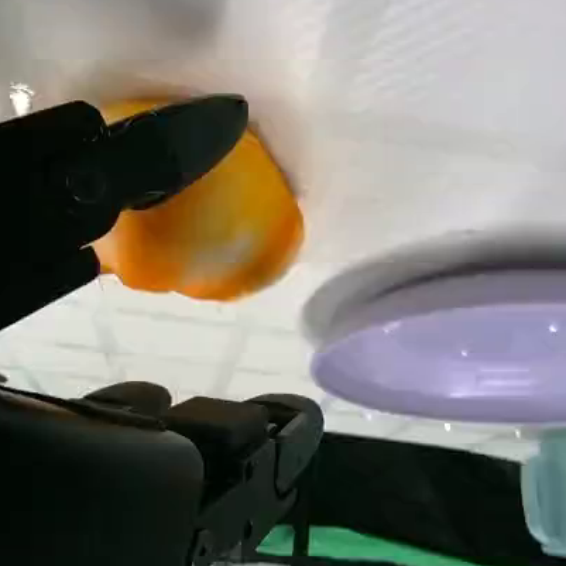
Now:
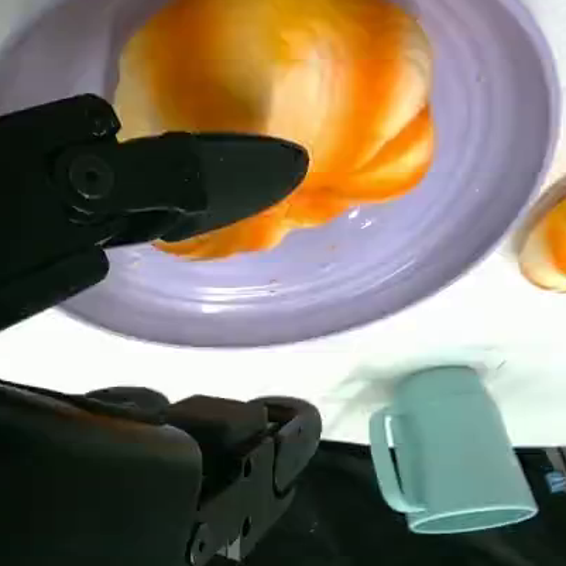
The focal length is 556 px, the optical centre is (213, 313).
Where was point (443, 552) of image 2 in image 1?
hidden
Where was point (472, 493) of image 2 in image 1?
out of view
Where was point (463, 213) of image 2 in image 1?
out of view
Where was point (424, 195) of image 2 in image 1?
out of view
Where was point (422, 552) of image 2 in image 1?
[522, 532]
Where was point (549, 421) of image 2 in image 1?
out of view
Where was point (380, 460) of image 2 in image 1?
[527, 496]
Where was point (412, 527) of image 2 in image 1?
[544, 549]
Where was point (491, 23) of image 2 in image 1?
out of view
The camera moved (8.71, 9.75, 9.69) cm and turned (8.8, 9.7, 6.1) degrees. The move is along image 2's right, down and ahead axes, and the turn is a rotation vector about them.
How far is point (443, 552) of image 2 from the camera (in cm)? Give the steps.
In image 1: hidden, so can't triangulate
Estimated depth ≈ 84.7 cm
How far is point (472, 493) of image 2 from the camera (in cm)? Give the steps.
In image 1: out of view, so can't triangulate
Estimated depth ≈ 33.5 cm
